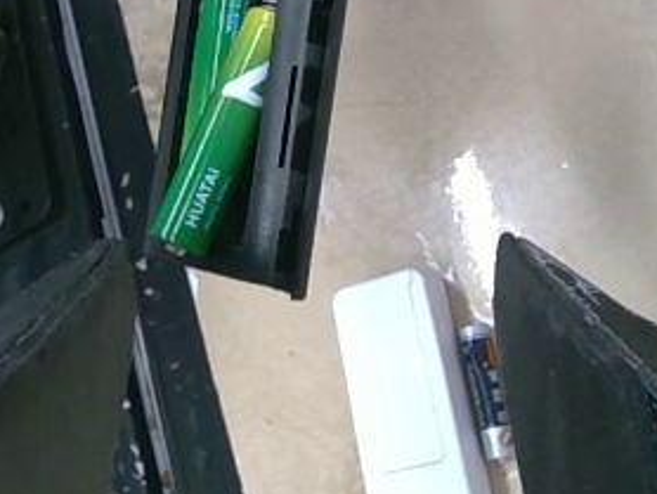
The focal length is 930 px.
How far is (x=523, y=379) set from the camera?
0.12 meters

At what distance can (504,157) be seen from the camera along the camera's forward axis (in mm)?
319

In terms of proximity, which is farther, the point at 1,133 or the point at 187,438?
the point at 1,133

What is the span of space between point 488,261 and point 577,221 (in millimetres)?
33

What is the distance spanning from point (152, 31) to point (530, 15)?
17.6cm

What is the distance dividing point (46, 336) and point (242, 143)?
61mm

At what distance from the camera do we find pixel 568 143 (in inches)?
12.18

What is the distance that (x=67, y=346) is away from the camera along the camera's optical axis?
0.360 feet

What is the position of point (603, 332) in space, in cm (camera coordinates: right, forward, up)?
(3.0, 10.2, -0.9)

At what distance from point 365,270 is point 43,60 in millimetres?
202

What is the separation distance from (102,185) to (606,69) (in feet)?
0.75

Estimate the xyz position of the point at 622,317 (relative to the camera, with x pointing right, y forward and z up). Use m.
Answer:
(0.033, 0.107, -0.008)

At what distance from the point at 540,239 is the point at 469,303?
3.2 centimetres

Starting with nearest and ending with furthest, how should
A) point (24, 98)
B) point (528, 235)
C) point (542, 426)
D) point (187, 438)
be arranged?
point (542, 426)
point (528, 235)
point (187, 438)
point (24, 98)

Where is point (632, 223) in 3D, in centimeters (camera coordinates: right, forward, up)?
(9.6, 29.5, 0.8)

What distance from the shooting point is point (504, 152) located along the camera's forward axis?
32.0 centimetres

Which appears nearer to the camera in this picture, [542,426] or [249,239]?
[542,426]

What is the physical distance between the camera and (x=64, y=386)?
0.11 m

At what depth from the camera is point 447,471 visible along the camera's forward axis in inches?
11.43

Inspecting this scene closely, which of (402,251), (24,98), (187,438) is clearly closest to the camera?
(402,251)

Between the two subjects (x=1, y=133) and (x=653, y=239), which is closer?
(x=653, y=239)

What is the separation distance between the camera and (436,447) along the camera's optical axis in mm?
294

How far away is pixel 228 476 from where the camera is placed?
357 millimetres
